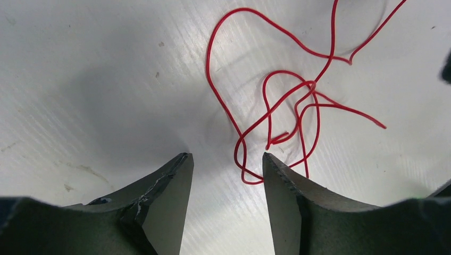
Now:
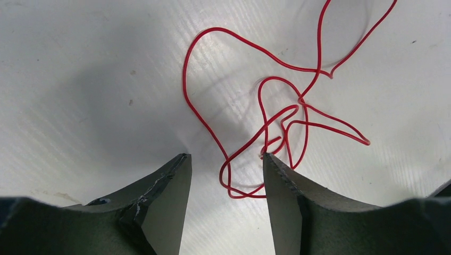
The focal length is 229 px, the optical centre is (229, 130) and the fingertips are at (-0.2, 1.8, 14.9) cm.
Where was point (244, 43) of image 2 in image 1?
[268, 23]
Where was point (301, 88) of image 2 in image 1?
[314, 74]
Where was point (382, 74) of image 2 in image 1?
[400, 61]
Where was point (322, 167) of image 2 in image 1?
[339, 152]
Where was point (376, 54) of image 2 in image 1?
[394, 41]
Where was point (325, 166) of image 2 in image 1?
[342, 151]
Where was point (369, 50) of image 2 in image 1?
[388, 36]
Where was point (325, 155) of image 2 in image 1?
[342, 139]
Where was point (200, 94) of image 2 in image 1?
[225, 69]
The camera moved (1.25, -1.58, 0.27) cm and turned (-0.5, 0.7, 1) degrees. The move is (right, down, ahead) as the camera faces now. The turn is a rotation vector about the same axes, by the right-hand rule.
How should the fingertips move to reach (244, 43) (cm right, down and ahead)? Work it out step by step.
In image 1: (268, 23)
Lens distortion: small
With the camera's turn undone = (268, 23) rotated by (0.5, -0.7, -1) degrees = (263, 20)
Parallax in y = 20 - 43 = -23 px
Pixels from centre = 20 - 130 = -110 px
Depth = (focal length * move down - pixels from centre * move ahead) / parallax = (229 * (-1.58) - (-110) * 0.27) / (-23) = (-361.82 - (-29.7)) / (-23) = -332.12 / (-23) = 14.4 cm
Right of the camera = (x - centre x) * depth / focal length = (244 - 229) * 14.4 / 229 = 0.9 cm
Down from the camera = (y - centre y) * depth / focal length = (43 - 130) * 14.4 / 229 = -5.5 cm
From the fingertips = (right, down, depth) - fingertips = (0.9, -5.5, 14.4) - (-0.2, 1.8, 14.9) = (1.1, -7.3, -0.5) cm
Is that point where the fingertips would close? no
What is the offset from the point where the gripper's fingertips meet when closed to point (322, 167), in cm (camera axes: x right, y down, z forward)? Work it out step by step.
In image 1: (339, 152)
Lens distortion: small
With the camera's turn undone = (339, 152) rotated by (0.5, -0.7, -1) degrees = (336, 148)
Parallax in y = 148 - 167 = -19 px
Pixels from centre = 148 - 130 = 18 px
Depth = (focal length * move down - pixels from centre * move ahead) / parallax = (229 * (-1.58) - 18 * 0.27) / (-19) = (-361.82 - 4.86) / (-19) = -366.68 / (-19) = 19.3 cm
Right of the camera = (x - centre x) * depth / focal length = (322 - 229) * 19.3 / 229 = 7.8 cm
Down from the camera = (y - centre y) * depth / focal length = (167 - 130) * 19.3 / 229 = 3.1 cm
From the fingertips = (right, down, depth) - fingertips = (7.8, 3.1, 19.3) - (-0.2, 1.8, 14.9) = (8.0, 1.3, 4.4) cm
Is that point where the fingertips would close? no
